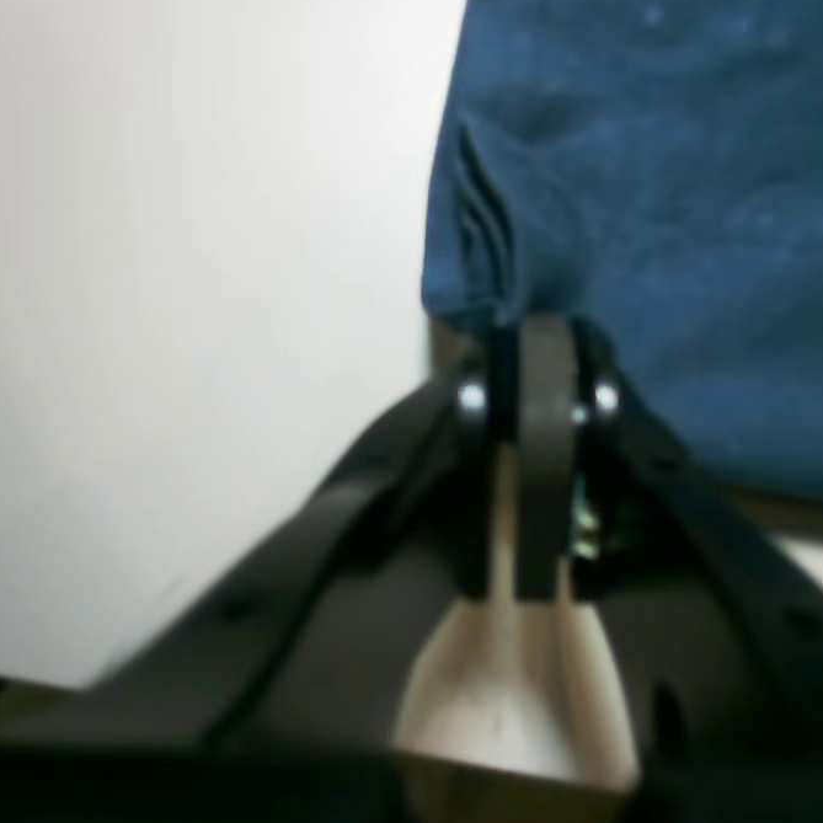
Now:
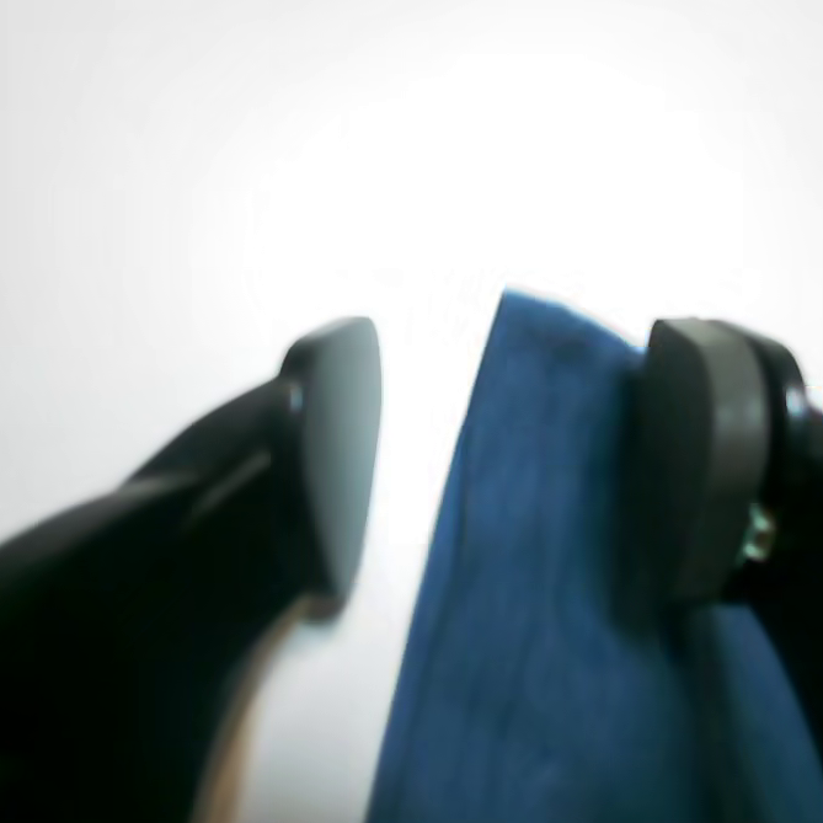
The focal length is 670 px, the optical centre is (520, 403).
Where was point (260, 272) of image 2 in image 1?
out of view
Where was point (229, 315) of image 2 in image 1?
out of view
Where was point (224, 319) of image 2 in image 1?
out of view
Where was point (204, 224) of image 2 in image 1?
out of view
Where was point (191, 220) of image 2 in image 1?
out of view
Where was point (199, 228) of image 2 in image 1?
out of view
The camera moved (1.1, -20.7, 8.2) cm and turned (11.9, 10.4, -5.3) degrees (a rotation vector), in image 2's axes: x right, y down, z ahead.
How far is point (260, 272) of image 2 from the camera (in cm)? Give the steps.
Match in image 1: out of view, so can't triangulate
Depth by eye ≈ 13.1 cm
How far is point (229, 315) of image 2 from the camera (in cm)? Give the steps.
Match in image 1: out of view, so can't triangulate
Depth by eye ≈ 12.8 cm
